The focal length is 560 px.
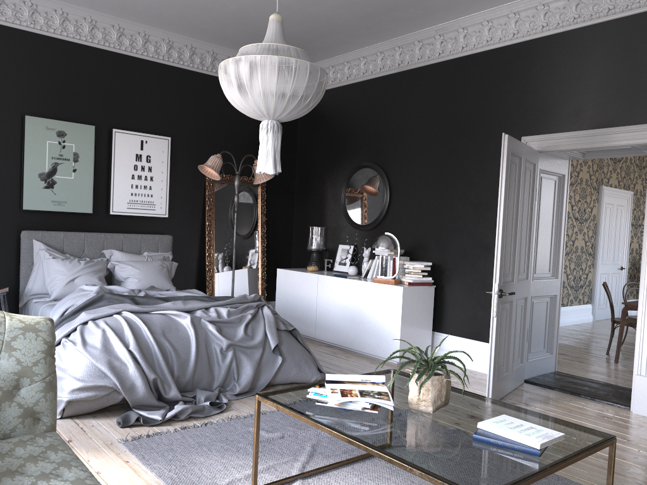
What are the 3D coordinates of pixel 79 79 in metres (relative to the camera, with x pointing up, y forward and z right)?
(2.06, 6.64, -2.89)

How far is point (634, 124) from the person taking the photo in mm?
4980

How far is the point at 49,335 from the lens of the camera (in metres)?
2.83

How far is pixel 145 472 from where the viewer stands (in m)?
3.28

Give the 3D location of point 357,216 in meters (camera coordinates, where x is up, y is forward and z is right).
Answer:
(0.51, 7.64, 0.47)

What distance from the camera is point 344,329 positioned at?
6.90 m

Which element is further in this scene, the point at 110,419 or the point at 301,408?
the point at 110,419

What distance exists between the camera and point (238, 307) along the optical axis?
5.27 m

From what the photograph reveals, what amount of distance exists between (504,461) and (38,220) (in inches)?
233

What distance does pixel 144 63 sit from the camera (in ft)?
23.4

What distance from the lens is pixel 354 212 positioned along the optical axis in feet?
25.2

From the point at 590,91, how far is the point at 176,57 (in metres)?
5.00

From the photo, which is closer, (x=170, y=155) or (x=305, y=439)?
(x=305, y=439)

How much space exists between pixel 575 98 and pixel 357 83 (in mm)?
3152

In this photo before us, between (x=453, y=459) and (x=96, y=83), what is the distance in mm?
6254

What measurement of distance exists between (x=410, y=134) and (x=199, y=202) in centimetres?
300

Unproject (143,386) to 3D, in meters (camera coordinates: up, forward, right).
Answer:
(-1.00, 4.22, -1.36)

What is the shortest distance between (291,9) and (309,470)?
196 inches

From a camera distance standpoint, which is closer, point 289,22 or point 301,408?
point 301,408

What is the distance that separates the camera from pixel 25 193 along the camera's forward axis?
20.7 ft

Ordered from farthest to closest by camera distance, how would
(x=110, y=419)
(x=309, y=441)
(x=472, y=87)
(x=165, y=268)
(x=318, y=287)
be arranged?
(x=318, y=287)
(x=165, y=268)
(x=472, y=87)
(x=110, y=419)
(x=309, y=441)

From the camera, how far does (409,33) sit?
22.4 feet

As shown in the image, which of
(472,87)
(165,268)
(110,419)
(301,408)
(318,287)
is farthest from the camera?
(318,287)
